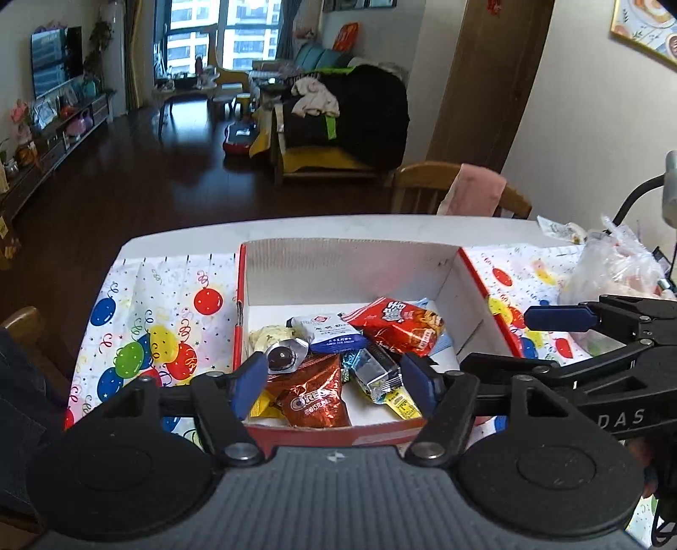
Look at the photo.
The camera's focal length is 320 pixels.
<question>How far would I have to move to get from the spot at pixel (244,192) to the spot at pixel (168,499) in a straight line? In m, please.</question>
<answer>2.13 m.</answer>
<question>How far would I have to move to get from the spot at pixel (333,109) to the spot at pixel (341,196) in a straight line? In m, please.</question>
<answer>0.60 m.</answer>
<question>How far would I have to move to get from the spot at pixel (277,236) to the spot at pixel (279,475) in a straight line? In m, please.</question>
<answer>0.50 m.</answer>
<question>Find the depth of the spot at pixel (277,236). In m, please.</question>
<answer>0.53 m.</answer>
